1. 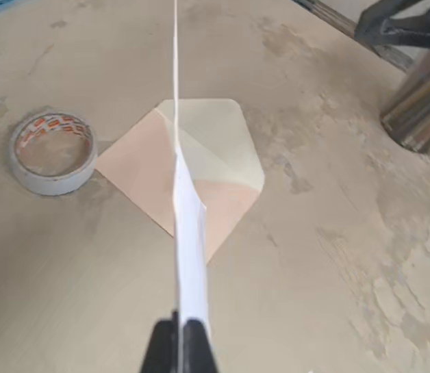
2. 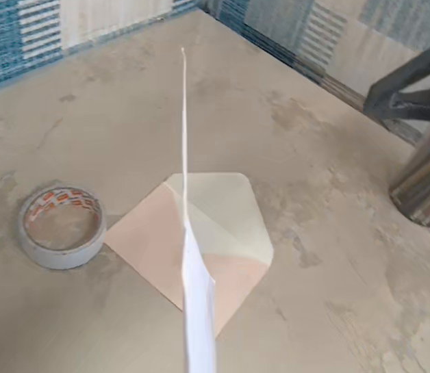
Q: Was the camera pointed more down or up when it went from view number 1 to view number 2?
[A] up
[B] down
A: [A]
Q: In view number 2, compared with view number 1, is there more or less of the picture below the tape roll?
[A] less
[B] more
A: [A]
